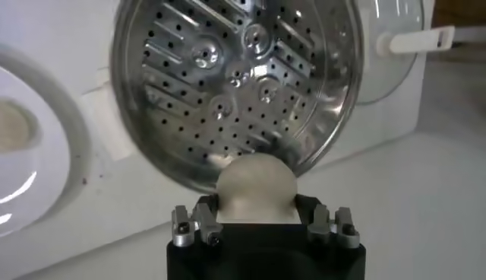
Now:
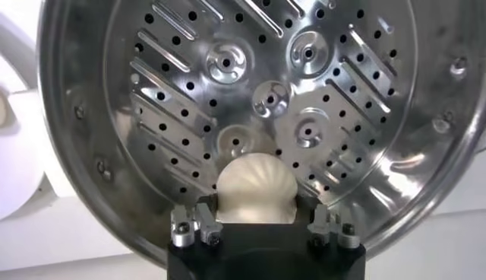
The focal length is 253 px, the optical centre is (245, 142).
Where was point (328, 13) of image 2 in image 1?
[263, 12]
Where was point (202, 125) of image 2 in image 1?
[196, 99]
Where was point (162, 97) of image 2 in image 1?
[166, 85]
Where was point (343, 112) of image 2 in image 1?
[286, 73]
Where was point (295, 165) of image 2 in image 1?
[262, 116]
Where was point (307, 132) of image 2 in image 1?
[265, 92]
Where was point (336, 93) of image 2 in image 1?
[279, 61]
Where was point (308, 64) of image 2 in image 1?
[257, 46]
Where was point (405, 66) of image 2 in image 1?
[317, 37]
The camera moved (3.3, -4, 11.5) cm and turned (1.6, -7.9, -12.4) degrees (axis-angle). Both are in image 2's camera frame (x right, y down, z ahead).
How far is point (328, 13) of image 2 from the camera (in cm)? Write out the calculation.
Same point in image 1: (263, 12)
Lens distortion: small
Corrected for the turn = (263, 12) rotated by (-1.6, 7.9, 12.4) degrees = (325, 28)
Disparity in y = 28 - 13 = 15 px
Pixels from centre = 28 - 142 = -114 px
Depth = (focal length · move down - pixels from centre · move ahead) / disparity = (253 · (-4) - (-114) · 11.5) / 15 = (-1012 - (-1311)) / 15 = 299 / 15 = 19.9 cm
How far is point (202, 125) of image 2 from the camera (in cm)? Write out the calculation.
Same point in image 1: (196, 99)
Lens distortion: small
Corrected for the turn = (196, 99) rotated by (-1.6, 7.9, 12.4) degrees = (241, 101)
Disparity in x = 241 - 202 = 39 px
Pixels from centre = 241 - 245 = -4 px
Depth = (focal length · move right - pixels from centre · move ahead) / disparity = (253 · 3.3 - (-4) · 11.5) / 39 = (834.9 - (-46)) / 39 = 880.9 / 39 = 22.6 cm
